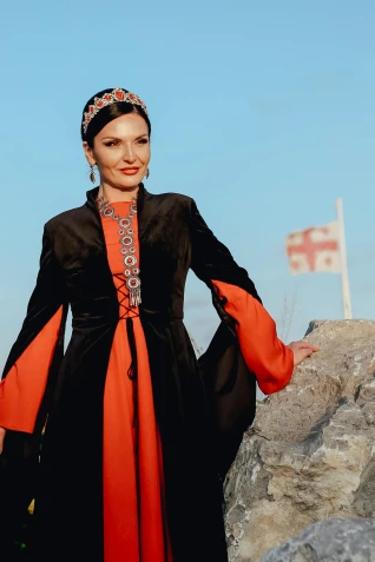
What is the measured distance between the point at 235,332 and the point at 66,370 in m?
0.64

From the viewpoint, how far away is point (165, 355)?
3413 mm

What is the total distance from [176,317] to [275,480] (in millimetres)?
704

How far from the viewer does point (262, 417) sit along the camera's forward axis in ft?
12.5

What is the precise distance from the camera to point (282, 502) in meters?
3.47

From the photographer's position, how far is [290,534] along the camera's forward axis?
3465mm

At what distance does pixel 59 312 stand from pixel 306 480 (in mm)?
1134

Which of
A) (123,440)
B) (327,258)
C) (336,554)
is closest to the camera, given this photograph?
(336,554)

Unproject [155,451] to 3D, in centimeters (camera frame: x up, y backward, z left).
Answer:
(-61, -334, 11)

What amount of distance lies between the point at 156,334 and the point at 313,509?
2.85ft

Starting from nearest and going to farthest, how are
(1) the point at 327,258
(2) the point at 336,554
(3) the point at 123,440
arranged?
(2) the point at 336,554 → (3) the point at 123,440 → (1) the point at 327,258

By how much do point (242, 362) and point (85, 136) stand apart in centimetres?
105

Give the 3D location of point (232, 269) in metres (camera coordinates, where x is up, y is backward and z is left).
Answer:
(0.04, -3.60, -0.17)

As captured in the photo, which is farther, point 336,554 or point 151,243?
point 151,243

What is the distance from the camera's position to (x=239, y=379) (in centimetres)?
350

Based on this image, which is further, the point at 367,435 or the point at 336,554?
the point at 367,435

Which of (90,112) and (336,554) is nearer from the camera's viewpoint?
(336,554)

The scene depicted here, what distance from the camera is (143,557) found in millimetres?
3281

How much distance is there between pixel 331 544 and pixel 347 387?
1641mm

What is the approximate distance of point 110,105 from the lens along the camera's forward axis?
3.55 m

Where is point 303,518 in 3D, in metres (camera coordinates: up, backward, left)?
(-0.88, -3.46, -0.43)

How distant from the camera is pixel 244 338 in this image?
3500 mm

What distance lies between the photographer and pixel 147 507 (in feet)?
10.8
